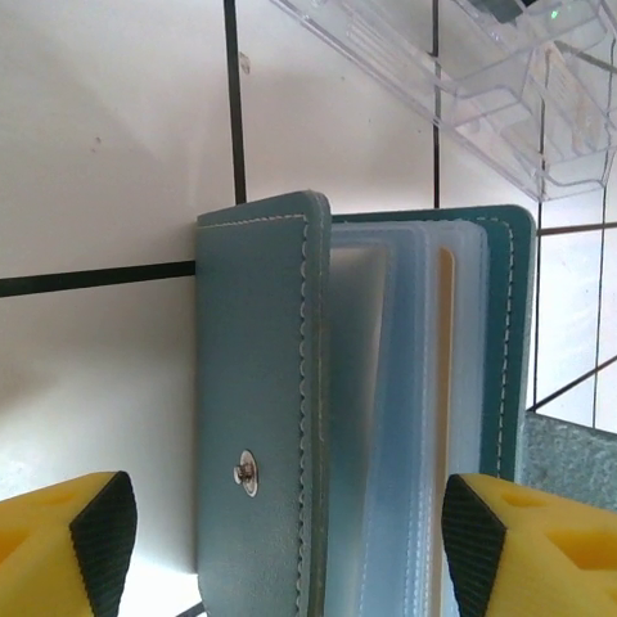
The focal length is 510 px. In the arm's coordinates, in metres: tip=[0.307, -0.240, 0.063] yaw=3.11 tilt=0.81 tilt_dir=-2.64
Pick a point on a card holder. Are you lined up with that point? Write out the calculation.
Card holder: at (259, 411)
Going straight down, the gripper lands at: (289, 496)
Offset right in the picture ~ 0.006 m (as if seen from straight overhead; perspective puts the point's pixel left of the landing spot)
Offset up in the picture ~ 0.011 m
Picture right, in the arm's axes = (cos(yaw), sin(yaw)) = (cos(3.11), sin(3.11)) = (-1.000, 0.032)
Picture up, in the arm's axes = (-sin(yaw), cos(yaw)) = (-0.032, -1.000)
Move = offset right * picture right + offset up * picture up = 0.006 * (-1.000, 0.032) + 0.011 * (-0.032, -1.000) = (-0.006, -0.011) m
Goal = tip + move = (0.307, -0.240) + (-0.006, -0.011) = (0.301, -0.251) m
Distance to move = sqrt((-0.006)**2 + (-0.011)**2) = 0.013 m
Lined up (within 0.02 m)? 0.013 < 0.02, so yes
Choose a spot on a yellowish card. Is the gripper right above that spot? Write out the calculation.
Yellowish card: at (446, 373)
Going straight down, the gripper lands at: (289, 496)
Offset right in the picture ~ 0.031 m
Offset up in the picture ~ 0.020 m
Picture right, in the arm's axes = (cos(yaw), sin(yaw)) = (cos(3.11), sin(3.11)) = (-1.000, 0.032)
Picture up, in the arm's axes = (-sin(yaw), cos(yaw)) = (-0.032, -1.000)
Move = offset right * picture right + offset up * picture up = 0.031 * (-1.000, 0.032) + 0.020 * (-0.032, -1.000) = (-0.032, -0.019) m
Goal = tip + move = (0.307, -0.240) + (-0.032, -0.019) = (0.275, -0.259) m
Distance to move = sqrt((-0.032)**2 + (-0.019)**2) = 0.037 m
Lined up (within 0.02 m)? 0.037 >= 0.02, so no
